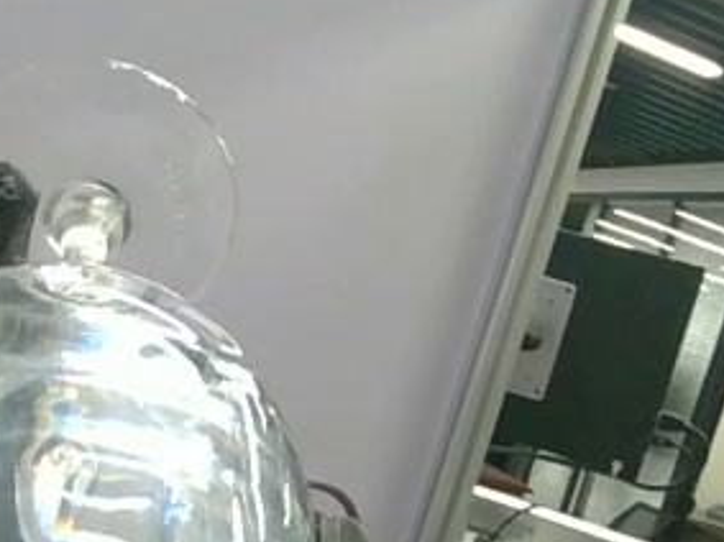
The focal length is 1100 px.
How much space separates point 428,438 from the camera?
0.900 metres

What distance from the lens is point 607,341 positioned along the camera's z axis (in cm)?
103.7

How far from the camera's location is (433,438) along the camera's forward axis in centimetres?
90.2

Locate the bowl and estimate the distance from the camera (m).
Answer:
(55, 510), 0.108 m

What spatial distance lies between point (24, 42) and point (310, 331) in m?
0.300

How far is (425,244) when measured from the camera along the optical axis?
0.892 meters

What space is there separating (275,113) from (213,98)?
0.048 metres

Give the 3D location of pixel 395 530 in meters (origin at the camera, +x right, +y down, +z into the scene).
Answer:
(0.026, 0.214, 0.895)

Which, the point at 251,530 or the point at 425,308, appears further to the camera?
the point at 425,308

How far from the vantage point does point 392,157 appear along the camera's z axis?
0.878 meters

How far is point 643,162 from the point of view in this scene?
607.8 centimetres

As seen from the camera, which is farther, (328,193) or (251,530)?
(328,193)

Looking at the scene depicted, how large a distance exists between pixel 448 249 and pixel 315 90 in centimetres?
16.4

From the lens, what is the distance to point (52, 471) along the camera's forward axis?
0.367 ft

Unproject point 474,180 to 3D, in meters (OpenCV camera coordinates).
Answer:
(0.087, -0.070, 0.902)

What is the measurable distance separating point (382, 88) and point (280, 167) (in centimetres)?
10.2

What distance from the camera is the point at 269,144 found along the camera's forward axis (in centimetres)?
84.6
